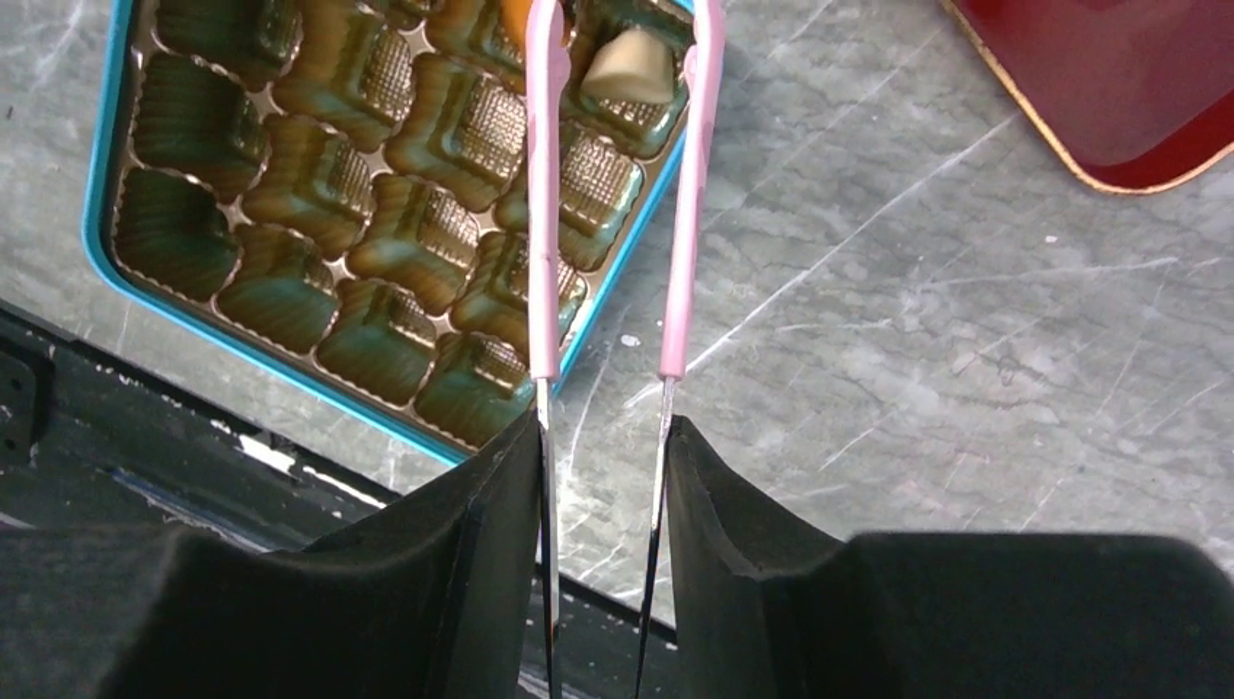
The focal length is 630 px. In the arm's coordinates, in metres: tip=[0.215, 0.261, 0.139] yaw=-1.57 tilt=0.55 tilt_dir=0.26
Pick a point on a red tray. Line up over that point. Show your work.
Red tray: at (1112, 66)
Where the gripper would land: (663, 290)
Gap right in the image ≈ 0.157 m
Gap up in the image ≈ 0.088 m
Image right, in the arm's axes = (cos(yaw), sin(yaw)) = (cos(-1.57), sin(-1.57)) = (0.001, -1.000)
Image up, in the arm's axes = (-sin(yaw), cos(yaw)) = (1.000, 0.001)
Move = gap right * image right + gap up * image up = 0.157 * (0.001, -1.000) + 0.088 * (1.000, 0.001) = (0.088, -0.157) m
New position = tip + move = (0.215, 0.261) + (0.088, -0.157) = (0.303, 0.104) m
Length of the move = sqrt(0.088^2 + (-0.157)^2) = 0.180 m
Lined up before moving (within 0.02 m)? 0.180 >= 0.02, so no
